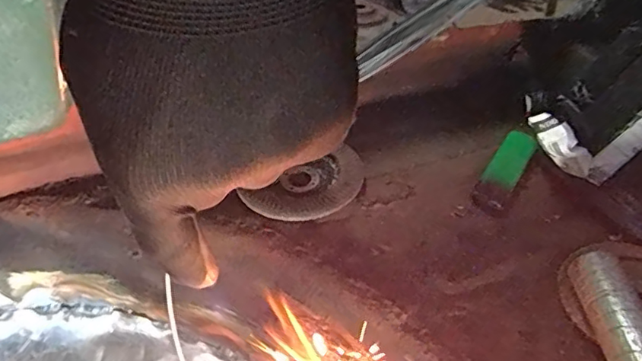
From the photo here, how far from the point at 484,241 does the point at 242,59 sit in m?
0.23

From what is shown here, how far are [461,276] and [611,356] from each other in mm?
87

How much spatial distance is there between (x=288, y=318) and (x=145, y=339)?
0.13 meters

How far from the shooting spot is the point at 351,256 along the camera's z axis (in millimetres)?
328

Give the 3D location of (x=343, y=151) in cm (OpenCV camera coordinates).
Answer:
(1.6, -2.1, 38.3)

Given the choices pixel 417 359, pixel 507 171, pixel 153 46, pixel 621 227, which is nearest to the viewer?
pixel 153 46

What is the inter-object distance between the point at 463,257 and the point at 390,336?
0.236 feet

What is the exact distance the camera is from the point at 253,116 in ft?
0.55

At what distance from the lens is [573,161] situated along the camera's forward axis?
0.35 m

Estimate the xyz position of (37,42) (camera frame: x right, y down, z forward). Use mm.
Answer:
(-157, -76, 295)

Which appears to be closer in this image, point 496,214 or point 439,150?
point 496,214

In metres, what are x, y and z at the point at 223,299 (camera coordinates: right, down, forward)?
(-0.069, 0.084, 0.376)

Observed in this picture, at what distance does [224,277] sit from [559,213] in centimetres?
22.7

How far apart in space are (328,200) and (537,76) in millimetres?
222

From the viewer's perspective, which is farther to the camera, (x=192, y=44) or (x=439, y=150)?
(x=439, y=150)

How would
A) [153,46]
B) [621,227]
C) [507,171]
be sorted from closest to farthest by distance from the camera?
[153,46] < [621,227] < [507,171]

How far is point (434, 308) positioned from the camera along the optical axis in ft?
0.98

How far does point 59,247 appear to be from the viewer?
37.8cm

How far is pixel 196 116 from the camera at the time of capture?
16.0 cm

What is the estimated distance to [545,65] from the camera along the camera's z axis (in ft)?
1.45

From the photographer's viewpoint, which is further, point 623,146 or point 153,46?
point 623,146

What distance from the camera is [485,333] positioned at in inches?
11.33

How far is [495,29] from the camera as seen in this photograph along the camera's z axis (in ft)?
1.36
